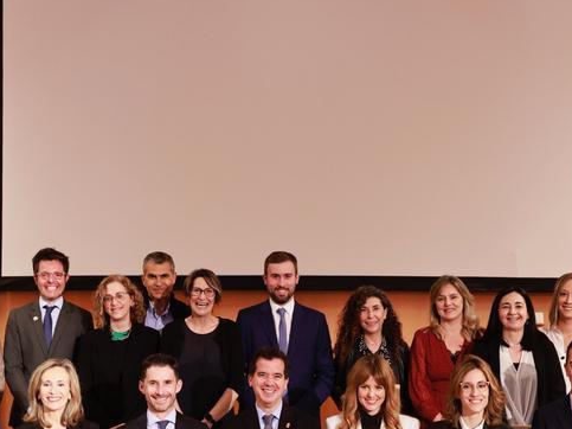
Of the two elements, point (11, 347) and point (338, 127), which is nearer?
point (11, 347)

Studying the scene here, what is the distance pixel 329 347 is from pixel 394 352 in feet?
0.98

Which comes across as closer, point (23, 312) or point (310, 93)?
point (23, 312)

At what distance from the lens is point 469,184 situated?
692 cm

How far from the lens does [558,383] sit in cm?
484

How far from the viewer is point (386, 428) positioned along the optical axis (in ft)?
14.4

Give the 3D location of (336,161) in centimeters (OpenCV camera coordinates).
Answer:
(29, -30, 691)

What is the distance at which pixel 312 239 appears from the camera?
6883mm

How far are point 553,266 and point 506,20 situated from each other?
56.8 inches

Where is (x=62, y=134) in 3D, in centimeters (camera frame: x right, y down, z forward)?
(-130, -46, 684)

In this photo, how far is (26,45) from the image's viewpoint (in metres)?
6.83

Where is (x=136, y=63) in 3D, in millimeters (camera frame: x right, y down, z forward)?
(-868, -874, 6869)

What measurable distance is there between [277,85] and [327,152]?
0.48m

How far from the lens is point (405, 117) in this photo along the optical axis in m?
6.93

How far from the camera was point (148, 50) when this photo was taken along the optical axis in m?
6.88

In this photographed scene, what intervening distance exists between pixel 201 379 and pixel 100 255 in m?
2.10

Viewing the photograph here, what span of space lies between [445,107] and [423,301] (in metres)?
1.14

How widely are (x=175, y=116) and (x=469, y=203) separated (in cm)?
178

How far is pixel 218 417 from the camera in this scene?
16.2ft

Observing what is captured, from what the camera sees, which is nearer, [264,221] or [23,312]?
[23,312]

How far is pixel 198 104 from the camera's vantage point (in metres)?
6.89
